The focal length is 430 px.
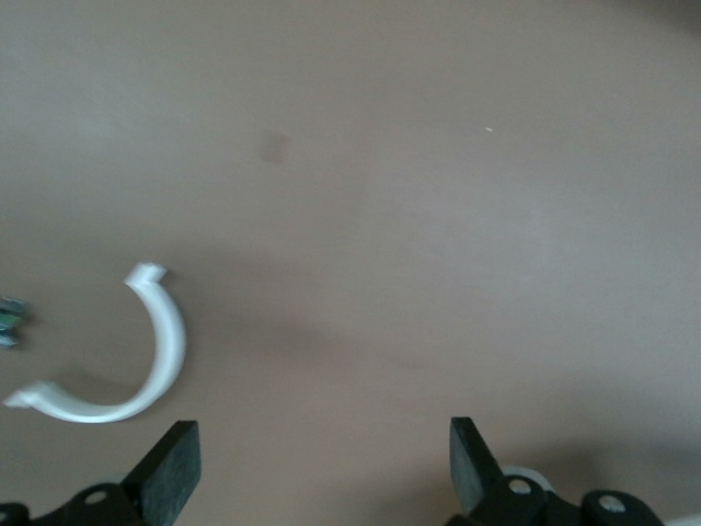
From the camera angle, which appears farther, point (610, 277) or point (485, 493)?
point (610, 277)

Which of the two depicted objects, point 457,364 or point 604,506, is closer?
point 604,506

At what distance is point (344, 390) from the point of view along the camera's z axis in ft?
1.449

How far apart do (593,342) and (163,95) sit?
50.3cm

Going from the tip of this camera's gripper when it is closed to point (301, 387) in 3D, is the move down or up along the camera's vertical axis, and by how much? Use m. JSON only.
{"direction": "down", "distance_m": 0.062}

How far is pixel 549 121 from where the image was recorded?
42.1cm

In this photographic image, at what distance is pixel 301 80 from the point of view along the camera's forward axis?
1.366 ft

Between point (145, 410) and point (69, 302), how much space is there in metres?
0.135

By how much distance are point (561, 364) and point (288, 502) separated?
323 mm

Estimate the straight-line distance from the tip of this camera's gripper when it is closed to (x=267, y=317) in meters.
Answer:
0.282

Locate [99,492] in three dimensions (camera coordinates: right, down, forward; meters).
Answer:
(-0.062, 0.055, 0.103)

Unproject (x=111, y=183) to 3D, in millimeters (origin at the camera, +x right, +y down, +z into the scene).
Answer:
(-244, -85, 423)

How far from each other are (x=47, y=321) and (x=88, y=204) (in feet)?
0.422

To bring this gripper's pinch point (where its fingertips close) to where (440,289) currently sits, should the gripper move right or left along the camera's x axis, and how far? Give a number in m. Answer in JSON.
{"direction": "right", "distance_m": 0.099}

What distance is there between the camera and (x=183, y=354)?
437 mm

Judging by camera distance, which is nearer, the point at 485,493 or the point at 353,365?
the point at 485,493

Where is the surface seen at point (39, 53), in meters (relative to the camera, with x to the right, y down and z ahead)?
(-0.307, -0.210, 0.412)

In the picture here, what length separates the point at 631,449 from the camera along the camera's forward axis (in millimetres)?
449

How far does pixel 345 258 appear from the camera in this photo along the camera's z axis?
1.414ft

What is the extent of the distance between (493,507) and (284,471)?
15.80 inches

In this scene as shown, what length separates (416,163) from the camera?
1.390ft

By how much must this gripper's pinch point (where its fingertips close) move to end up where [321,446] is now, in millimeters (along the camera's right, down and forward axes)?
(-24, 126, 282)

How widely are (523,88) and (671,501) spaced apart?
46.3cm

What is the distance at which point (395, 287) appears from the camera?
0.434 m

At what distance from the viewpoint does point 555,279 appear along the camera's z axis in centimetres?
43.4
